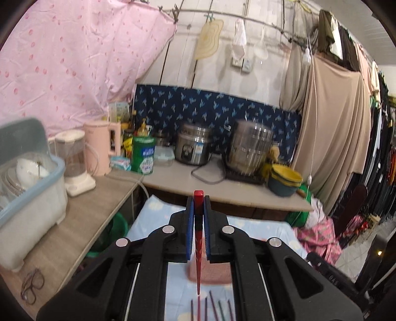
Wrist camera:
> which is nearer, the steel steamer pot near <250, 148> or pixel <293, 93>
A: the steel steamer pot near <250, 148>
B: pixel <293, 93>
A
> which is nearer, the pink kettle near <102, 145> or the red chopstick near <198, 237>
A: the pink kettle
B: the red chopstick
B
> which is nearer, the rice cooker near <194, 145> or the counter near <223, 188>
A: the rice cooker
B: the counter
B
> which is nearer, the pink utensil holder near <210, 274> or the green tin near <143, 155>
A: the green tin
B: the pink utensil holder
B
> which is nearer, pixel <96, 184> or pixel <239, 213>
A: pixel <96, 184>
B: pixel <239, 213>
A
> which is nearer, pixel <200, 88> or pixel <164, 150>
A: pixel <200, 88>
B: pixel <164, 150>
B
> Find the depth of pixel <128, 187>.
A: 593 millimeters
B: 319 millimeters
C: 1104 millimeters
A
> the camera and pixel <260, 72> more than 2700 millimeters apart?
A: Yes
B: No
B
